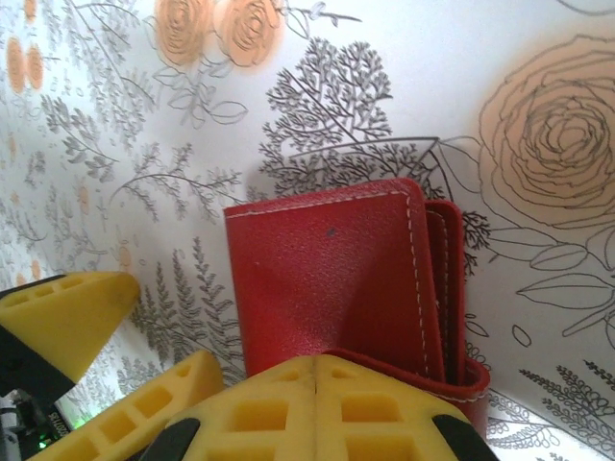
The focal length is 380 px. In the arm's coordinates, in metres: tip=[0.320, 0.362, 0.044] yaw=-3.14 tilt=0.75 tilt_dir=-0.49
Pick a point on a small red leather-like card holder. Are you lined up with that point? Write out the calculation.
Small red leather-like card holder: at (336, 276)
Spot straight below the gripper: (335, 360)
Offset right in the image: about 0.002 m
Offset up in the image: about 0.024 m
Image right, in the arm's axes = (cos(yaw), sin(yaw)) = (cos(-3.14), sin(-3.14)) = (-1.000, -0.002)
Image up, in the arm's axes = (-sin(yaw), cos(yaw)) = (0.002, -1.000)
Move = offset right * image right + offset up * image up = 0.002 * (-1.000, -0.002) + 0.024 * (0.002, -1.000) = (-0.002, -0.024) m
Target = tip + move = (0.320, 0.362) + (-0.002, -0.024) = (0.318, 0.338) m
Length of the move = sqrt((-0.002)^2 + (-0.024)^2) = 0.024 m
Lined up (within 0.02 m)? 0.024 >= 0.02, so no
